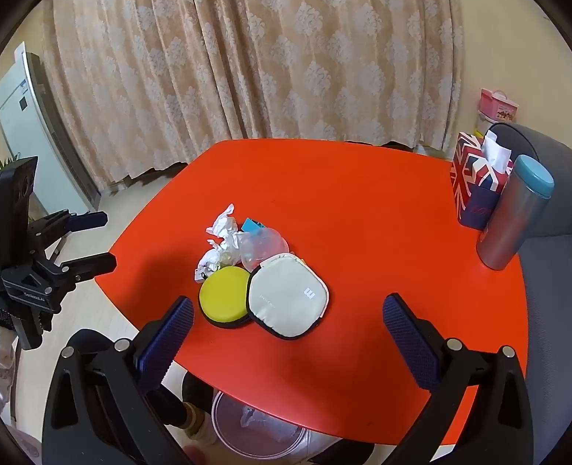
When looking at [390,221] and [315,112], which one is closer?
[390,221]

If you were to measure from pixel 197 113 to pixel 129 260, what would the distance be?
1062 mm

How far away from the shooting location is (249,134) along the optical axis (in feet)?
3.97

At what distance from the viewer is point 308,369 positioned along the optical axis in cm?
19.9

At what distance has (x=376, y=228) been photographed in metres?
0.31

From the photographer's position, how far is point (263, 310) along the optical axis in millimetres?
222

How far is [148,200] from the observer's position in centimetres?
143.3

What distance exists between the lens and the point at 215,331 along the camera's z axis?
0.24 metres

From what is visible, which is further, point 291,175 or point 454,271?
point 291,175

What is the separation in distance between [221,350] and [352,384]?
0.481 feet

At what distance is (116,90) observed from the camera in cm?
91.7

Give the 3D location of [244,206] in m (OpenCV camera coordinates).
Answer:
(-0.072, -0.045, 0.388)

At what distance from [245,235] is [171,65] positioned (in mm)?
1155

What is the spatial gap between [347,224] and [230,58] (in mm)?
1077

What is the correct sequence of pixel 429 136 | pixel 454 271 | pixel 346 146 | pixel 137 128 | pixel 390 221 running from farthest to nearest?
pixel 137 128
pixel 429 136
pixel 346 146
pixel 390 221
pixel 454 271

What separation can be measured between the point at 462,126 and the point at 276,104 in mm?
1126

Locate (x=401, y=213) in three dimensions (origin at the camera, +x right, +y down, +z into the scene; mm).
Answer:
(180, -30, 322)

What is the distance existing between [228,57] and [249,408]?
4.661 ft

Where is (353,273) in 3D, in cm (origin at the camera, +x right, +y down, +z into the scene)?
(8.3, 5.1, 26.8)

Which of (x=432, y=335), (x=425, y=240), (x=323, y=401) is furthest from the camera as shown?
(x=425, y=240)

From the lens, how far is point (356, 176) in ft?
1.31

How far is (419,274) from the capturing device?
0.25 meters

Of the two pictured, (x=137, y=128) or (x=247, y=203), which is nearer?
(x=247, y=203)
